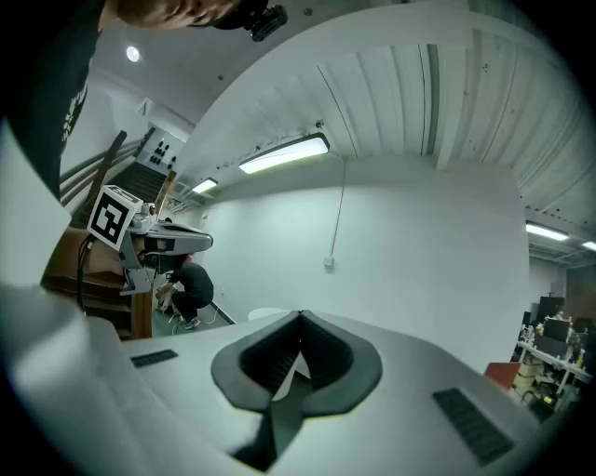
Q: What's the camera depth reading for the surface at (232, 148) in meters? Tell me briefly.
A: About 1.83 meters.
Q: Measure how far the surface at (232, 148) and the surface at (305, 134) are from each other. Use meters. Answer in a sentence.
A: I get 1.18 meters.
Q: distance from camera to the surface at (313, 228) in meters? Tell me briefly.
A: Maybe 1.60 meters.
